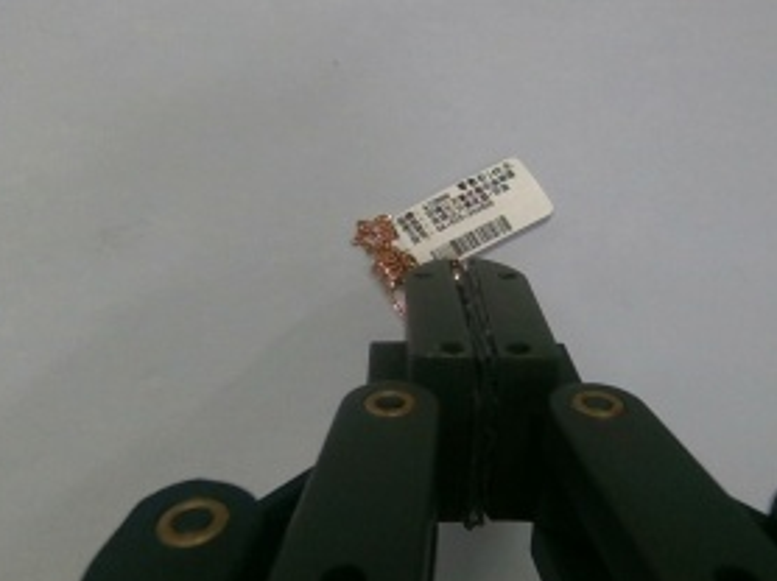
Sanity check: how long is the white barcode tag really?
0.031 metres
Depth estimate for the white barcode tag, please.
0.122 metres
